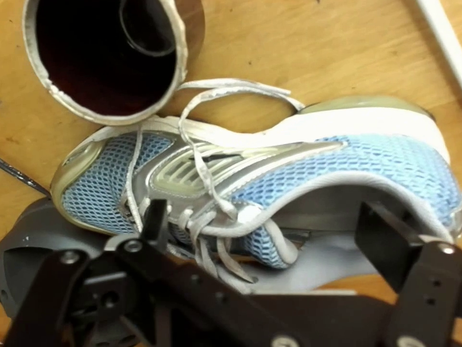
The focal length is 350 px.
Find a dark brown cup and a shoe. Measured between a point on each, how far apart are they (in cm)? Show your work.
Dark brown cup: at (111, 48), depth ~ 22.0 cm
Shoe: at (265, 191), depth ~ 16.9 cm
Offset in the image plane ~ 12.1 cm
Depth offset = 22.0 - 16.9 = 5.1 cm
Straight-line distance = sqrt(offset in the image plane**2 + depth offset**2) = sqrt(12.1**2 + 5.1**2) = 13.1 cm
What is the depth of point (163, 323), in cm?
9.8
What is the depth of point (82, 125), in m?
0.285
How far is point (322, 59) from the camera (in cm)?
22.0
